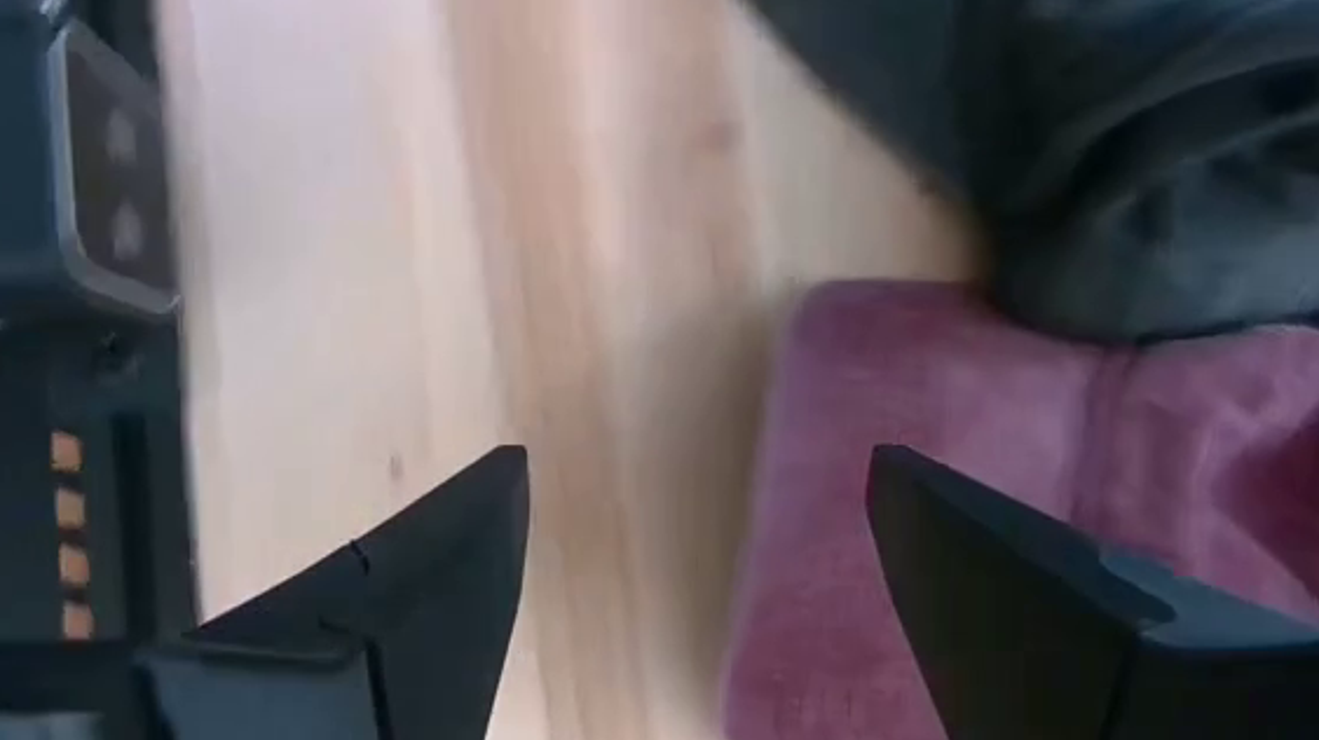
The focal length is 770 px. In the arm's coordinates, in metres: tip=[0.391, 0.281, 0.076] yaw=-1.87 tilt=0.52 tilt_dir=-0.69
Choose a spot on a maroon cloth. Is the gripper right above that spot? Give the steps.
Maroon cloth: at (1203, 446)
Where the gripper would land: (613, 474)
Offset right in the picture ≈ 0.138 m
Offset up in the picture ≈ 0.008 m
Picture right, in the arm's axes = (cos(yaw), sin(yaw)) = (cos(-1.87), sin(-1.87)) = (-0.295, -0.956)
Picture up, in the arm's axes = (-sin(yaw), cos(yaw)) = (0.956, -0.295)
Move = offset right × picture right + offset up × picture up = 0.138 × (-0.295, -0.956) + 0.008 × (0.956, -0.295) = (-0.033, -0.134) m
New position = tip + move = (0.391, 0.281) + (-0.033, -0.134) = (0.358, 0.147) m
Length of the move = √((-0.033)² + (-0.134)²) = 0.138 m
Lined up (within 0.02 m)? 0.138 ≥ 0.02, so no
